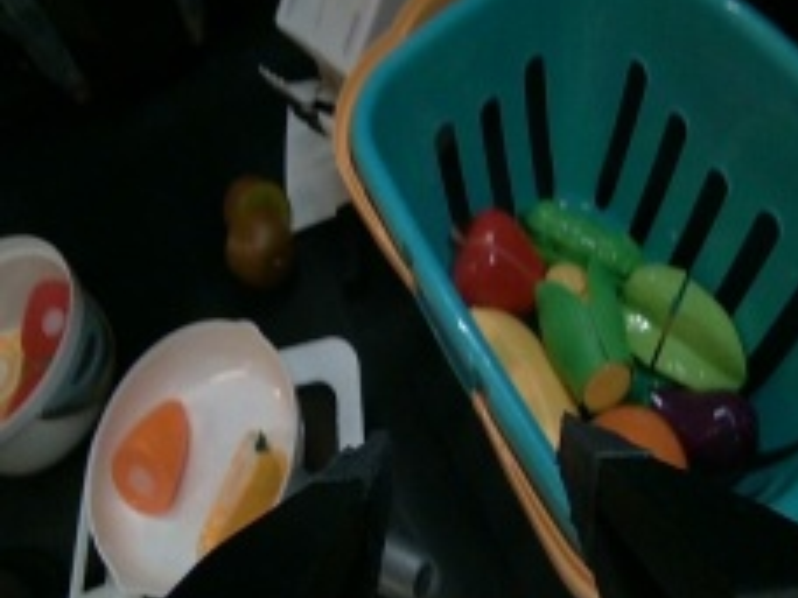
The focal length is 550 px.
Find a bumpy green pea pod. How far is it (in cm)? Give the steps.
Pixel: (558, 232)
Opposite edges: (523, 217), (631, 268)
Span in the image = √((631 − 523)² + (268 − 217)²) = 119 px
Actual span ≈ 7.4 cm
Distance = focal length × actual span / span in the image = 550 × 7.4 / 119 = 34.2 cm
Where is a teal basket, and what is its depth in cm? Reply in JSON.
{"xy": [617, 78], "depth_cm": 32.3}
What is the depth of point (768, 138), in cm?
26.5
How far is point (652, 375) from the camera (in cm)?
31.0
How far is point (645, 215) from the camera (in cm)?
35.0
